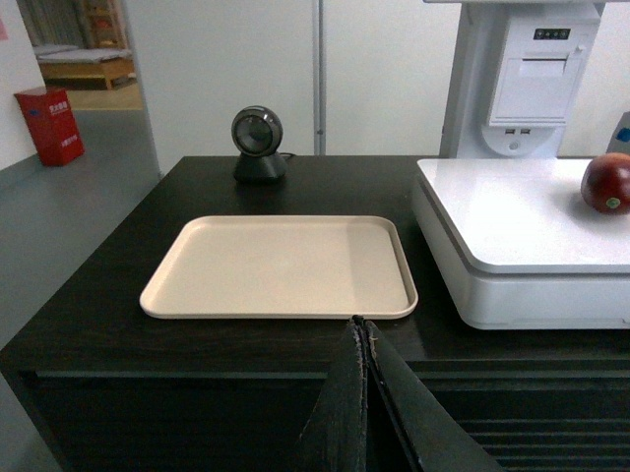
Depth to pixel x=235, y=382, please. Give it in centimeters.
37.4 cm
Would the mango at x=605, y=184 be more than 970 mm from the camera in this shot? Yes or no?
no
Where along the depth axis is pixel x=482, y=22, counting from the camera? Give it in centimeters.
55.9 cm
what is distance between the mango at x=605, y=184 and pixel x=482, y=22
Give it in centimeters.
30.9 cm
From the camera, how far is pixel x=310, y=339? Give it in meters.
0.392 m
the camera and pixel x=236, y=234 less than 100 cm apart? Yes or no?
yes
